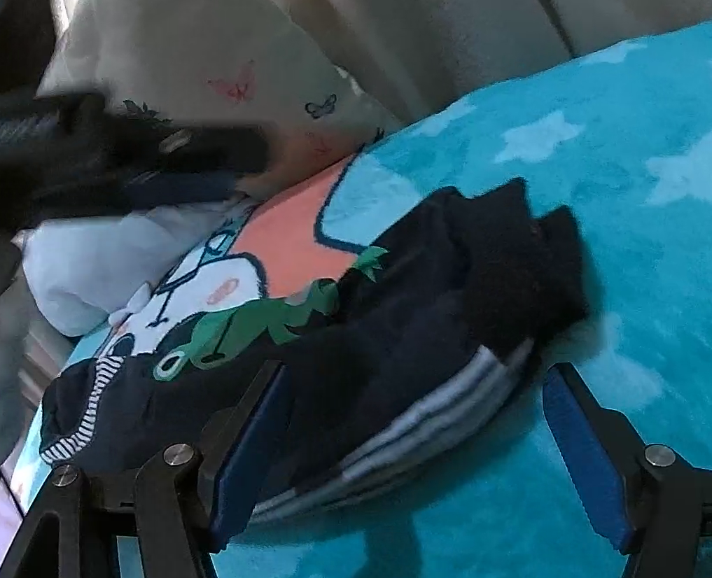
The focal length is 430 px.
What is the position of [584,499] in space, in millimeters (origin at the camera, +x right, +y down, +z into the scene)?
(47, 47, 76)

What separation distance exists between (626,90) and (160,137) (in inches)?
9.94

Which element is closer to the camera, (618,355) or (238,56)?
(618,355)

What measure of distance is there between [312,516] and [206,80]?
31.6 cm

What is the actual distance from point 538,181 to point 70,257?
53.5 centimetres

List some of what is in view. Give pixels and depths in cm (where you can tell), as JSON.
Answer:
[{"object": "cream pillow", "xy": [172, 36], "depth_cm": 27.4}, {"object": "striped cuff", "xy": [425, 429], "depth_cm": 11.0}, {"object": "pants", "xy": [396, 322]}]

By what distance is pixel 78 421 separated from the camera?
12.01 inches

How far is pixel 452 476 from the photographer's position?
0.407ft

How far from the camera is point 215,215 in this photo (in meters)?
0.466

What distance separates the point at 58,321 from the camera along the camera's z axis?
1.876 ft

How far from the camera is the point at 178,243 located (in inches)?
18.58

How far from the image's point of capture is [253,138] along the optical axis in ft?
0.453

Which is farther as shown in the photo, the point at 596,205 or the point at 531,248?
the point at 596,205

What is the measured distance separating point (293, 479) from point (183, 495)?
0.059m

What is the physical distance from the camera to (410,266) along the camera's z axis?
0.514 ft

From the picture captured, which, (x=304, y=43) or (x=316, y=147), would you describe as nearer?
(x=304, y=43)

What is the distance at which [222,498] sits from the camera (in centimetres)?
7.1

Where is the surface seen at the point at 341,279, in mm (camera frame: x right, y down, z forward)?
(-7, -4, 200)
